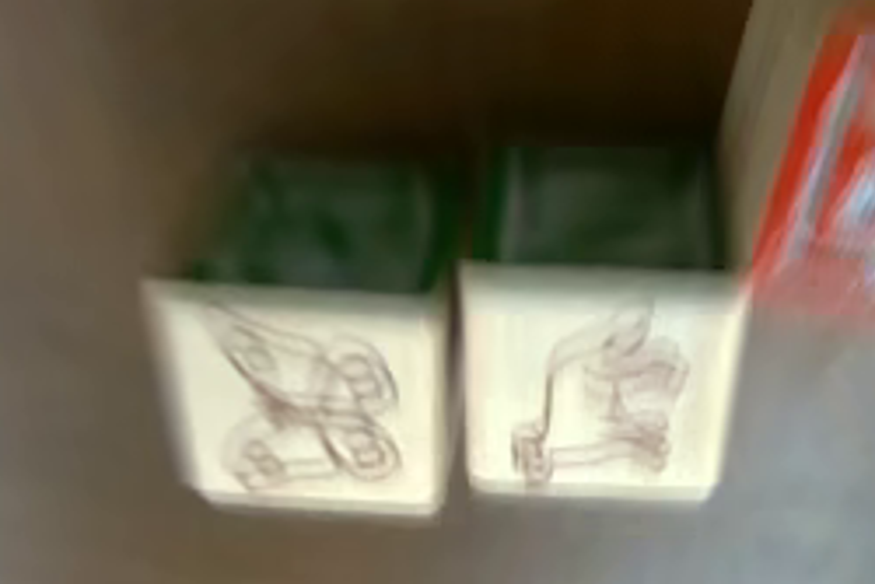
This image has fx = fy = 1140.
Width of the pale block seen at (309, 382) please.
Approximately 31 mm.
please estimate depth for the pale block seen at (309, 382)
Approximately 123 mm.
